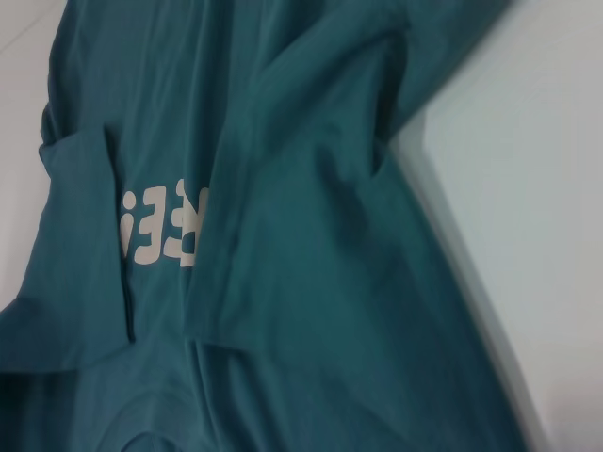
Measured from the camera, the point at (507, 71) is 23.2cm away.
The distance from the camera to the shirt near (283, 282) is 28.5cm.
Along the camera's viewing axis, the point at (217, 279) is 31.2cm out.
